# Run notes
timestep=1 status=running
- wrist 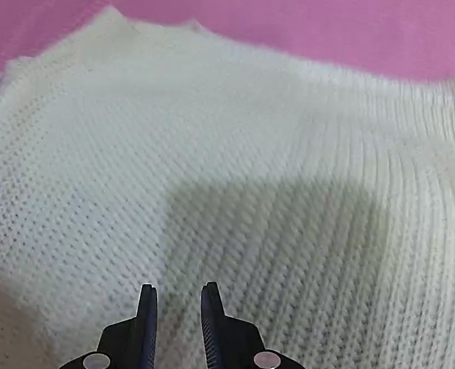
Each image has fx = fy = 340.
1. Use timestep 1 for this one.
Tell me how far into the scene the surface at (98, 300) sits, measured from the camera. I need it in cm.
14.3 centimeters.
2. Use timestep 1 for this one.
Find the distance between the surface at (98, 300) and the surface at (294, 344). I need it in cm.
9.0 centimeters.
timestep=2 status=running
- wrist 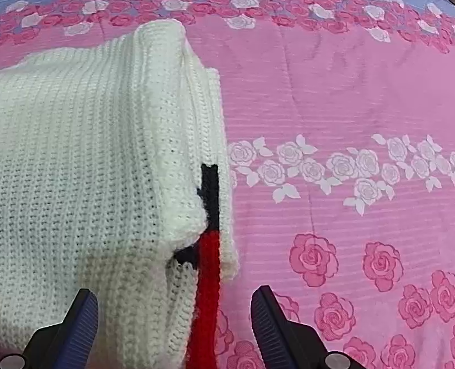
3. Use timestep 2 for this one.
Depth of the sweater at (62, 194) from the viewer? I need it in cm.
18.1 centimeters.
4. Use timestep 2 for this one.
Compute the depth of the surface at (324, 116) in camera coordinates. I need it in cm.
31.6 centimeters.
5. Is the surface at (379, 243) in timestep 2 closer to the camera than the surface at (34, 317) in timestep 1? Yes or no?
No.
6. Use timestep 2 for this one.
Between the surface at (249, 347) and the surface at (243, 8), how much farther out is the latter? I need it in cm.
21.1 centimeters.
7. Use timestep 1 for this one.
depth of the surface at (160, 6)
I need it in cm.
29.7 centimeters.
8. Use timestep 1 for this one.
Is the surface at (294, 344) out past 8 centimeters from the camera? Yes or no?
Yes.
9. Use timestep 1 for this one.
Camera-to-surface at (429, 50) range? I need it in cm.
24.0 centimeters.
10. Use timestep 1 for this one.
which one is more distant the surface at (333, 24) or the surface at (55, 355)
The surface at (333, 24).
